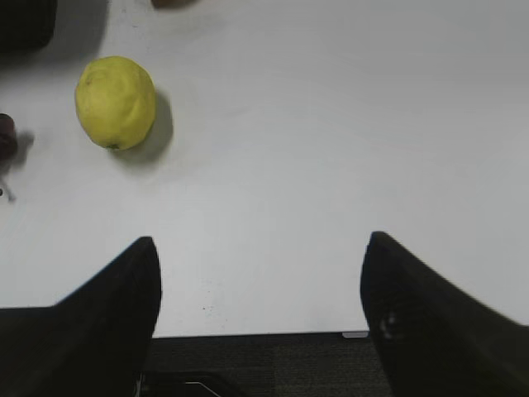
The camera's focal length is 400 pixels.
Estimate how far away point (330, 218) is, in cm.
33.5
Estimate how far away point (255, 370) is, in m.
1.03
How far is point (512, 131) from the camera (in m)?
0.34
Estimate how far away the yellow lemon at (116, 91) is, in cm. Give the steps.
True span: about 8.0 cm
Opposite edges: (116, 56), (116, 150)
Span in pixels = 150 - 56 = 94 px
Depth = focal length * true span / span in pixels = 400 * 8.0 / 94 = 34.0 cm
